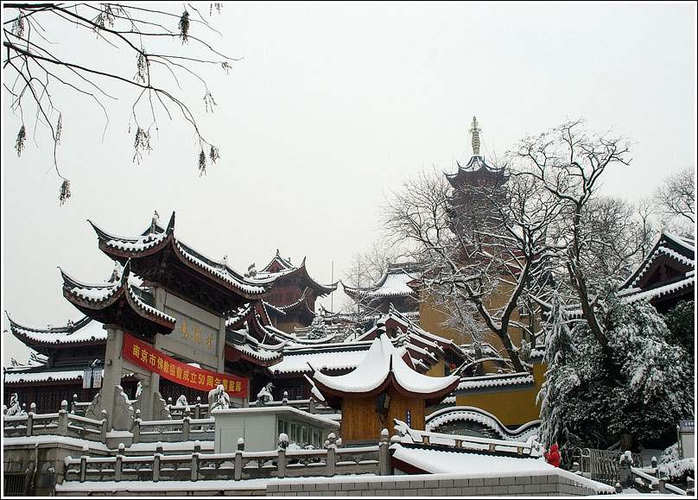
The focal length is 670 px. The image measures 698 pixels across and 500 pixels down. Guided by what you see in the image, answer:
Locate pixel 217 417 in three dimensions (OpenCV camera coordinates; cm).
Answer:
(-280, 356, 1433)

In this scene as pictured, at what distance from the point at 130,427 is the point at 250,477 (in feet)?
16.3

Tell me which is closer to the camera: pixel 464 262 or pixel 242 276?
pixel 242 276

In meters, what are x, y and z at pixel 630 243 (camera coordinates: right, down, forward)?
(14.41, -0.35, 34.56)

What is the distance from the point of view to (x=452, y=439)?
13367 mm

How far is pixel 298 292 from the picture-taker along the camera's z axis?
4959cm

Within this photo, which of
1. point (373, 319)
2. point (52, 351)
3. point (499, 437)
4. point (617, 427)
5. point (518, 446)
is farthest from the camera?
point (373, 319)

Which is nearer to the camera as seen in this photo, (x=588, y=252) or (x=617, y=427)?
(x=617, y=427)

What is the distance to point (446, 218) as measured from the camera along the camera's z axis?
29.2 m

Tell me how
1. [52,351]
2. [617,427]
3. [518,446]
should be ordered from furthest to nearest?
[52,351]
[617,427]
[518,446]

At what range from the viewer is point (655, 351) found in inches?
663

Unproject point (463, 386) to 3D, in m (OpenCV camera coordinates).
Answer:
(4.33, 5.16, 25.50)

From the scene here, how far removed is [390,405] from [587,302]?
743cm

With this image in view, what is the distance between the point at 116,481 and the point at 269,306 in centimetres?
3187

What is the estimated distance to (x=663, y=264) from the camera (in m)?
20.6

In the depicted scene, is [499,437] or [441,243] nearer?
[499,437]

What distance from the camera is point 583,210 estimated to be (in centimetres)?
2795

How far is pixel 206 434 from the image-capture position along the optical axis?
15609 millimetres

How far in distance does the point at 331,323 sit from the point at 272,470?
3389cm

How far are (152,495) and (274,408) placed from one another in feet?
9.20

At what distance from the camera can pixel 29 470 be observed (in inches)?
548

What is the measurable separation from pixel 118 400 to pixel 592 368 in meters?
12.3

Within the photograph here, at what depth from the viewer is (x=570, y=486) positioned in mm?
10438
